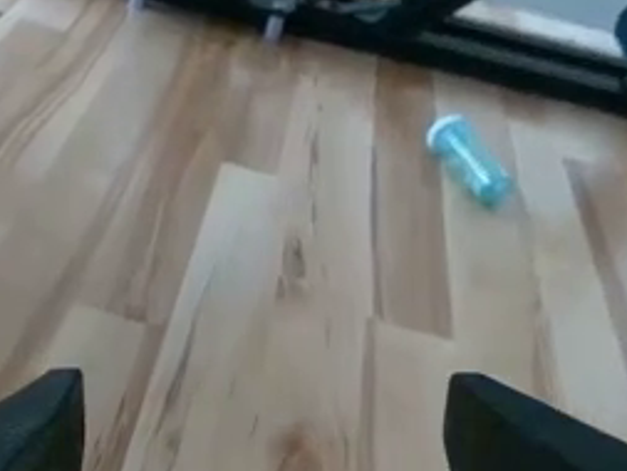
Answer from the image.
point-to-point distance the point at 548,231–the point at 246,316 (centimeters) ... 21.5
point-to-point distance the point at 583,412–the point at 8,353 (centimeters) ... 25.7
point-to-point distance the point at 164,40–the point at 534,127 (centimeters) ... 27.5
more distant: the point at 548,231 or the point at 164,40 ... point at 164,40
